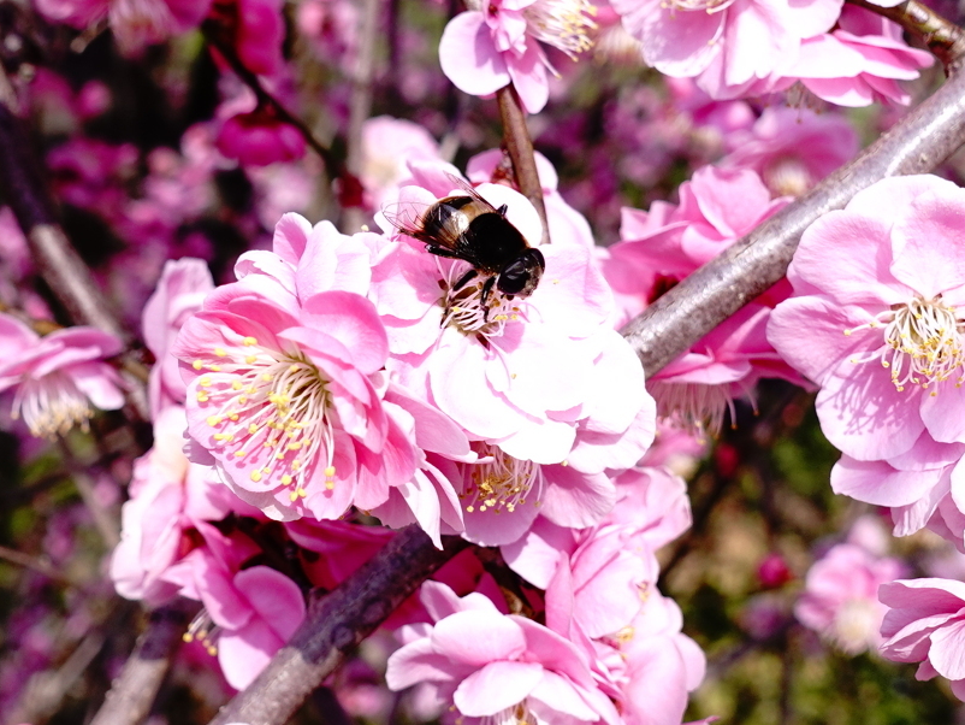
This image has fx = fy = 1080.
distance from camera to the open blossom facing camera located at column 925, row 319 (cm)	9.8
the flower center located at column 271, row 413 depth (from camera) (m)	0.090
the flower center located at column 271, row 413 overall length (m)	0.015
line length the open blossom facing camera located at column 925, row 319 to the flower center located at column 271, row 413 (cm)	5.8
